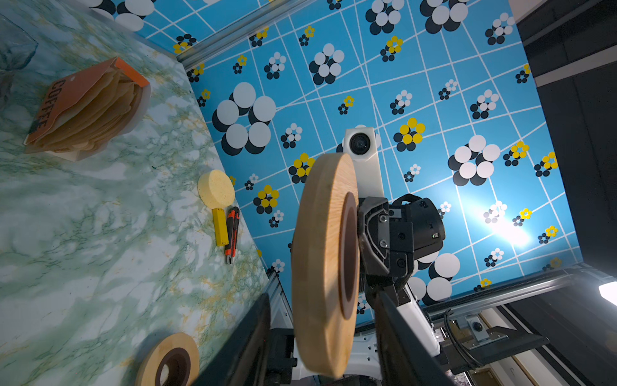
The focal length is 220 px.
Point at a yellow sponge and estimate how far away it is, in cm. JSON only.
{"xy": [215, 188], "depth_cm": 56.2}
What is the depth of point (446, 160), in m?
0.66
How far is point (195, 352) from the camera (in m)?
0.37
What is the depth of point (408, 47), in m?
0.65
